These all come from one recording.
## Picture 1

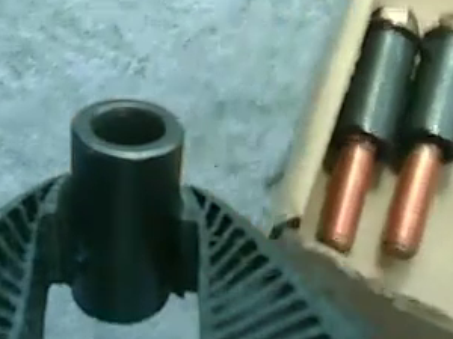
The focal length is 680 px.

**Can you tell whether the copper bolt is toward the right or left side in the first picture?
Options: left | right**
right

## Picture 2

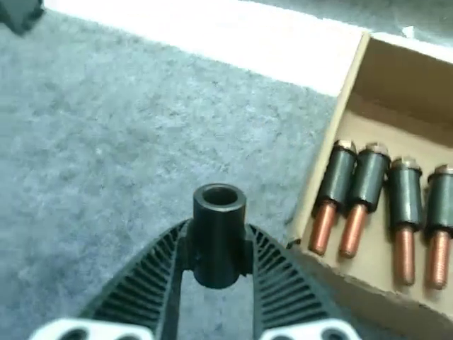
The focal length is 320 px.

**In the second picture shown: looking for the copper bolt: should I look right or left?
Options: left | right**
right

